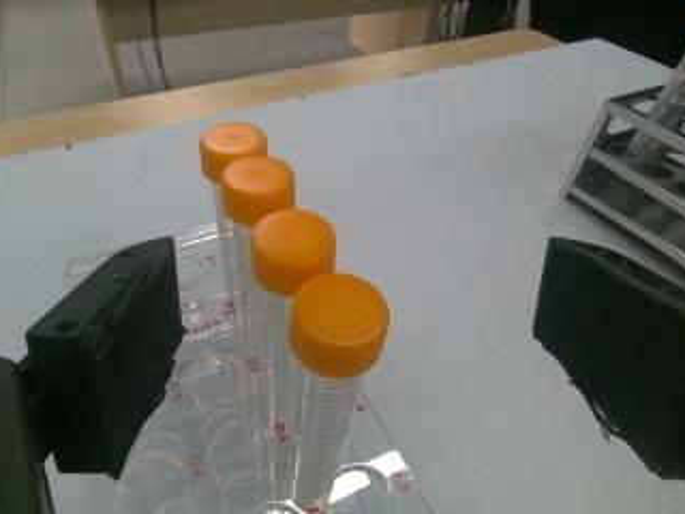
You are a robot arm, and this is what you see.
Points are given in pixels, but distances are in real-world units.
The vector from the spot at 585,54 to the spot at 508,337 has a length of 43.8 cm.
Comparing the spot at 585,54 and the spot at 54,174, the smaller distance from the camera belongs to the spot at 54,174.
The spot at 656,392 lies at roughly 7.6 cm from the camera.
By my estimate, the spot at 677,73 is 28.3 cm from the camera.
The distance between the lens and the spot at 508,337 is 24.7 cm.
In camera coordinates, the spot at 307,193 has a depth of 32.0 cm.
